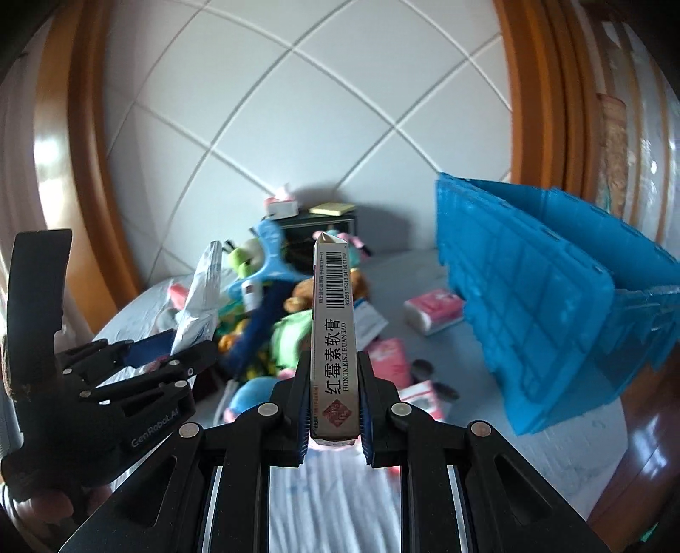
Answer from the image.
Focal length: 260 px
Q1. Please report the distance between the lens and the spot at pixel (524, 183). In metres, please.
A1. approximately 0.68m

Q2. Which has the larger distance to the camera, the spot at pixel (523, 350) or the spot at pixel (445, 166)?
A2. the spot at pixel (445, 166)

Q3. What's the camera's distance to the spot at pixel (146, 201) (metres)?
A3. approximately 0.75m

